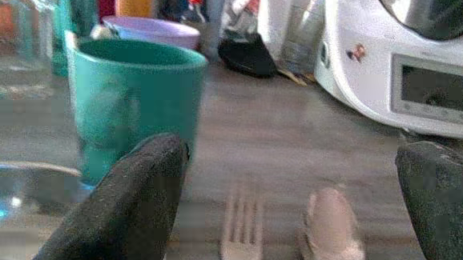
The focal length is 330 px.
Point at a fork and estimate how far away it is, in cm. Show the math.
Pixel: (239, 254)
Edges: (220, 258), (262, 258)
Span in the image = 262 - 220 = 42 px
Real span ~ 2.4 cm
Depth = focal length * real span / span in the image = 330 * 2.4 / 42 = 18.9 cm
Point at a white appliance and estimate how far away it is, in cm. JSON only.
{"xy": [416, 58], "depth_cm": 43.8}
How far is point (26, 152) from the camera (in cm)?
24.4
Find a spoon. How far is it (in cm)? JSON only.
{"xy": [333, 238], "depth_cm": 19.6}
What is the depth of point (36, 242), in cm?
15.9
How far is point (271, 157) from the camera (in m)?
0.306
